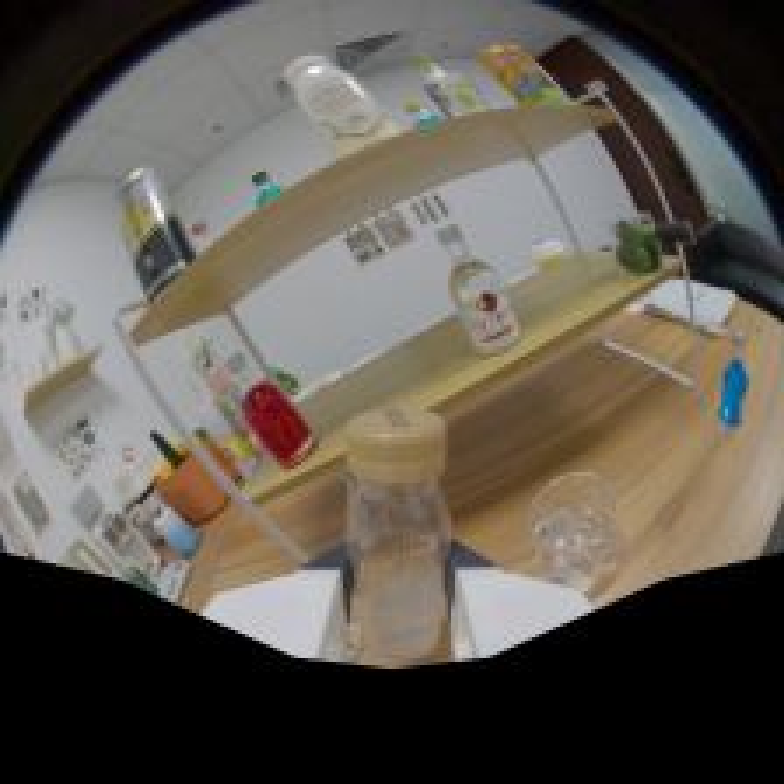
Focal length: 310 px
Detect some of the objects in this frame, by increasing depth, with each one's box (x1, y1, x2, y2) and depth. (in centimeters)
white paper stack: [452, 567, 592, 662]; 6.3 cm
white paper stack: [203, 570, 346, 662]; 6.3 cm
clear drinking glass: [528, 472, 626, 595]; 18.5 cm
clear glass liquor bottle: [438, 224, 522, 357]; 19.5 cm
red bottle: [242, 382, 315, 469]; 21.8 cm
orange pot: [154, 455, 231, 525]; 56.7 cm
green potted plant: [273, 368, 301, 399]; 139.8 cm

